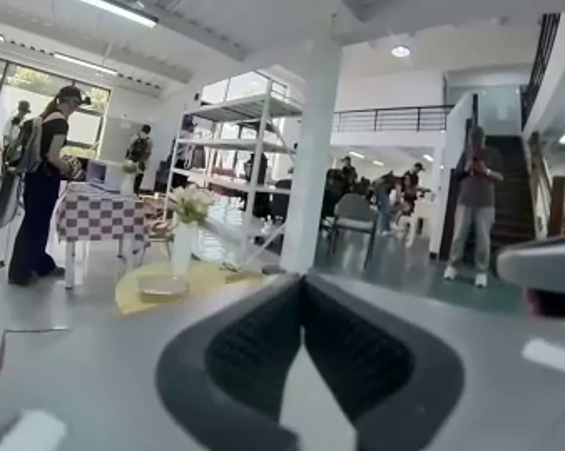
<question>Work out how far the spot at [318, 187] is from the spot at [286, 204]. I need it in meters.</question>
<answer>about 0.579m</answer>
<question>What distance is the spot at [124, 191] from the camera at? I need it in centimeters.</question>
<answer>about 204.0cm</answer>
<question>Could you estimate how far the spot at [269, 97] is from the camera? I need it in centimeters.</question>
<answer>about 196.2cm</answer>
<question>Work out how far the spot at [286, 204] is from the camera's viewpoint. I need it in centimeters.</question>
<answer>about 283.8cm</answer>
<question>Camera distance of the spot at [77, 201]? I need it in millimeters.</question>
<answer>about 1639mm</answer>
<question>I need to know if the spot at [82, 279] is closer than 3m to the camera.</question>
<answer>yep</answer>
